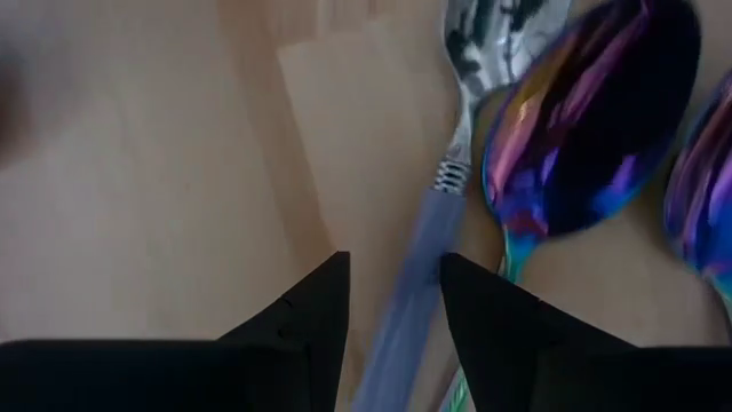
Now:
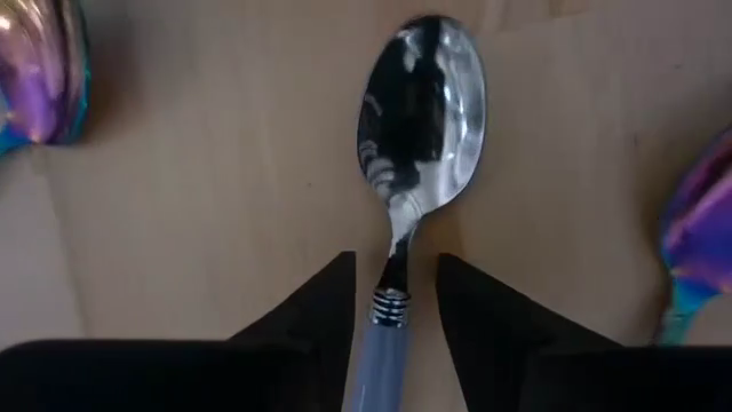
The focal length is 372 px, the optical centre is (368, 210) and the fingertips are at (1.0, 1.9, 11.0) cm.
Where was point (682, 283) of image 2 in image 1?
[511, 236]
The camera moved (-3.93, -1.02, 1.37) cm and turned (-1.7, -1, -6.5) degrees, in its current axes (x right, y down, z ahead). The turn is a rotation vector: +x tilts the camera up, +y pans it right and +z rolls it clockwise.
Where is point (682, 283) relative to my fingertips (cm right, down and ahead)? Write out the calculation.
Same point in image 1: (511, 236)
Lens distortion: small
With the camera's turn undone = (511, 236) rotated by (1.7, 1, 6.5) degrees = (515, 242)
Shift in x = 515 - 682 = -167 px
Pixels from centre = 515 - 368 = 147 px
Depth = (focal length * move right - pixels from centre * move ahead) / shift = (372 * (-3.93) - 147 * 1.37) / (-167) = (-1461.96 - 201.39) / (-167) = -1663.35 / (-167) = 10.0 cm
Right of the camera = (x - centre x) * depth / focal length = (682 - 368) * 10.0 / 372 = 8.4 cm
Down from the camera = (y - centre y) * depth / focal length = (283 - 210) * 10.0 / 372 = 2.0 cm
From the fingertips = (right, down, depth) - fingertips = (8.4, 2.0, 10.0) - (1.0, 1.9, 11.0) = (7.4, 0.1, -1.0) cm
Is that point where the fingertips would close? no
